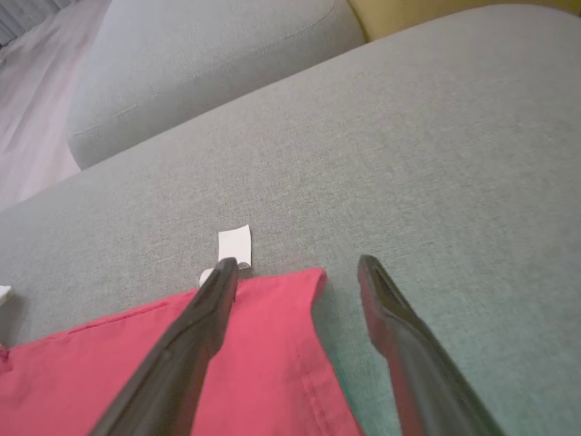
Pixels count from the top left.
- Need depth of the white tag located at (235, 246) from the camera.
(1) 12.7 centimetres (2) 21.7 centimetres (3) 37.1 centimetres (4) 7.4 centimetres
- (2) 21.7 centimetres
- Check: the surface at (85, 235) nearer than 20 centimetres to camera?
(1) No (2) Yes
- (1) No
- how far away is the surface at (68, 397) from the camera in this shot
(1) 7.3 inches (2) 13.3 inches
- (1) 7.3 inches
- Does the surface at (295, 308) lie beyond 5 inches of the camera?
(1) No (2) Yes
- (2) Yes
